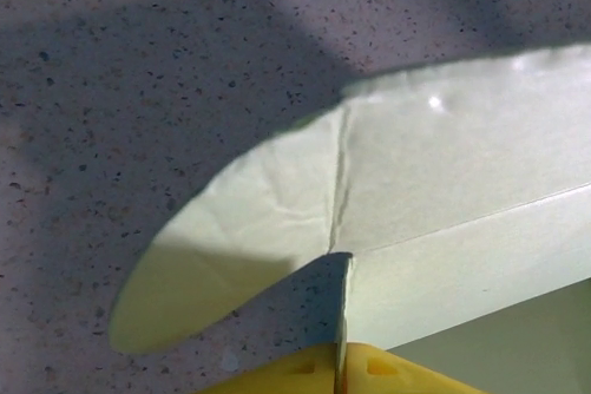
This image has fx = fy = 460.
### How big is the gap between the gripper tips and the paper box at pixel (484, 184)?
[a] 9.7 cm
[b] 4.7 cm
b

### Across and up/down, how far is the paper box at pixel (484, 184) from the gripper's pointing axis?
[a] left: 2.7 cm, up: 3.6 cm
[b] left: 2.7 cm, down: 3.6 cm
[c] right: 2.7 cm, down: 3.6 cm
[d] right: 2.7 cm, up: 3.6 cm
d

